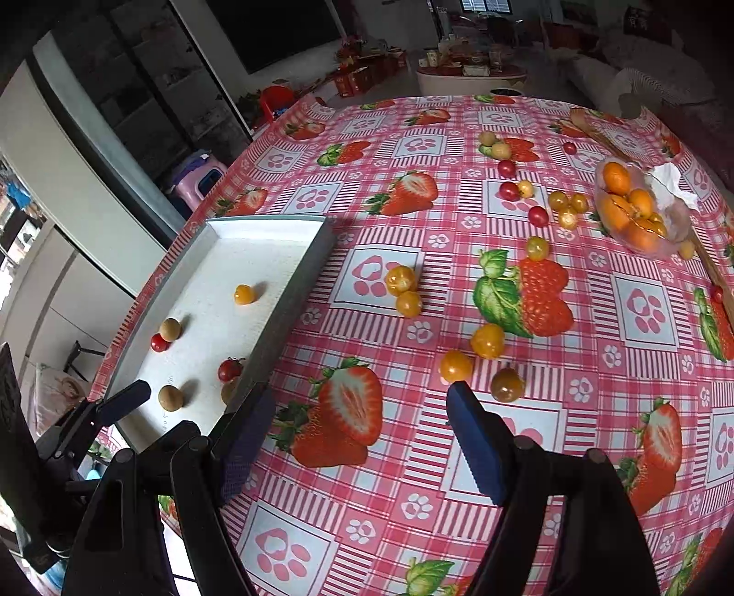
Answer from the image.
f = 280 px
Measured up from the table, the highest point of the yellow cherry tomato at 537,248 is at 0.019 metres.
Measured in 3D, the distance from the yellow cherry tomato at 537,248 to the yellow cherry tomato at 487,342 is 0.098 metres.
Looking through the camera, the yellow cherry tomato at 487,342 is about 0.169 metres away.
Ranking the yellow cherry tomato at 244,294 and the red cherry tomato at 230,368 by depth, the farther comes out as the yellow cherry tomato.
